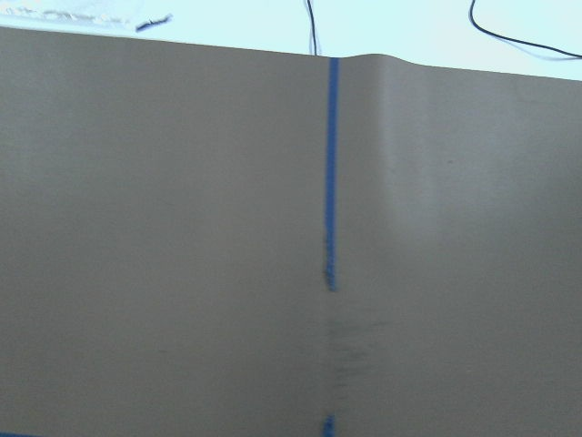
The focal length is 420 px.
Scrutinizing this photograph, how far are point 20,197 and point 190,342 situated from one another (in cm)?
25.7

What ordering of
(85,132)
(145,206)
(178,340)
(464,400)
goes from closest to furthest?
(464,400), (178,340), (145,206), (85,132)

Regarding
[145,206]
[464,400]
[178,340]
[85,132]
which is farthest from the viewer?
[85,132]

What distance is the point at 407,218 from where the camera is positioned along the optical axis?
427 millimetres

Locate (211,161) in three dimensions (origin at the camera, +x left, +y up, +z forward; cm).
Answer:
(8.8, 6.5, 46.4)

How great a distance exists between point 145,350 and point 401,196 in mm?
296

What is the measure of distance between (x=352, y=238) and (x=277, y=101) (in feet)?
0.593

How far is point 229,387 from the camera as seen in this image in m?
0.391

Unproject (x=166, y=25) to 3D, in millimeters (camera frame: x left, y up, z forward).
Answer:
(193, 304, 656)

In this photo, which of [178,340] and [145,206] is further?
[145,206]

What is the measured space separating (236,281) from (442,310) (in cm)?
19.9

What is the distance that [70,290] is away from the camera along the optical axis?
0.431 meters

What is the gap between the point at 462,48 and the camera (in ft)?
1.991

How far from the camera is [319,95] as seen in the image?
479 mm

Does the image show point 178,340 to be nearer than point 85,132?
Yes

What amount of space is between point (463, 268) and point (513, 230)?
64mm

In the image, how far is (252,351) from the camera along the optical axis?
39.9 cm

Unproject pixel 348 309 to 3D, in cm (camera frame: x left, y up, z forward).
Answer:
(-5.5, -8.4, 40.4)

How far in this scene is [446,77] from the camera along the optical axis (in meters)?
0.473

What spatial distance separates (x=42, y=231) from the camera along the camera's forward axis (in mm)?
453

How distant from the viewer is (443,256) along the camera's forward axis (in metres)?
0.412

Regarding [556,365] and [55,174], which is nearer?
[556,365]

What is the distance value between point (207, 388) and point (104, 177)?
25.2 centimetres
